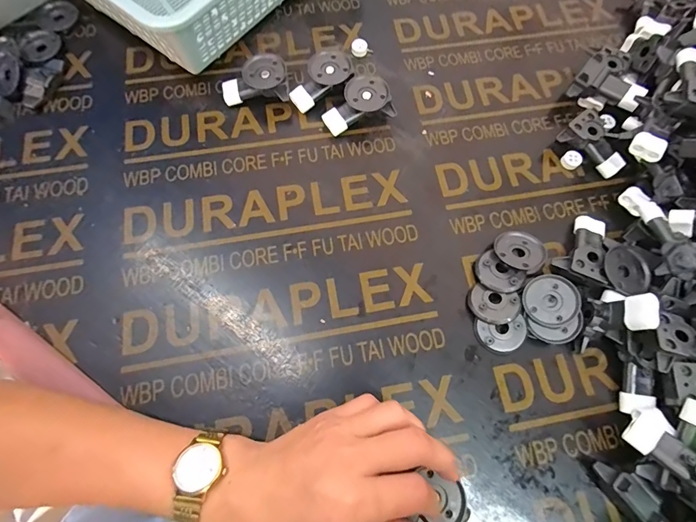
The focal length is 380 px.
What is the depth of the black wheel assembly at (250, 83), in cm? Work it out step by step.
Edges: (220, 86), (288, 86)
True size: about 7.0 cm
Apparent size = 288 - 220 = 68 px
Depth = focal length * true size / apparent size = 380 * 7.0 / 68 = 39.1 cm
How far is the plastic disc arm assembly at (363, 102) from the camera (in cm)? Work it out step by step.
Edges: (321, 118), (390, 94)
True size: about 7.3 cm
Apparent size = sqrt((390 - 321)^2 + (118 - 94)^2) = 73 px
Depth = focal length * true size / apparent size = 380 * 7.3 / 73 = 38.0 cm
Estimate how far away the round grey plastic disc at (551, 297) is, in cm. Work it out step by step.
Edges: (521, 300), (581, 300)
True size: about 5.1 cm
Apparent size = 581 - 521 = 60 px
Depth = focal length * true size / apparent size = 380 * 5.1 / 60 = 32.3 cm
